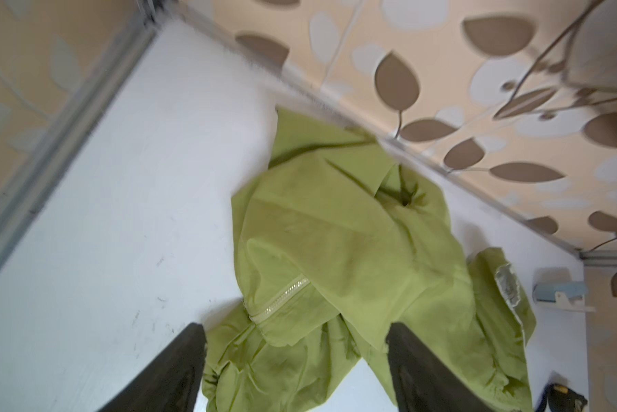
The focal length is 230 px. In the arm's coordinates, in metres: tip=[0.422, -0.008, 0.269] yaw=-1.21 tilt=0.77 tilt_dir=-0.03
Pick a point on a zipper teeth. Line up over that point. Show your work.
Zipper teeth: at (257, 318)
Going straight down, the gripper lands at: (233, 286)
Gap right in the image ≈ 0.030 m
Gap up in the image ≈ -0.036 m
Image right, in the arm's axes = (cos(yaw), sin(yaw)) = (cos(-1.21), sin(-1.21)) = (0.353, -0.936)
Image up, in the arm's axes = (-sin(yaw), cos(yaw)) = (0.936, 0.353)
Move = gap right × image right + gap up × image up = 0.030 × (0.353, -0.936) + (-0.036) × (0.936, 0.353) = (-0.023, -0.041) m
Target = tip + move = (0.422, -0.008) + (-0.023, -0.041) = (0.399, -0.049) m
Length of the move = √((-0.023)² + (-0.041)²) = 0.047 m
Lined up before the move (within 0.02 m)? 0.047 ≥ 0.02, so no
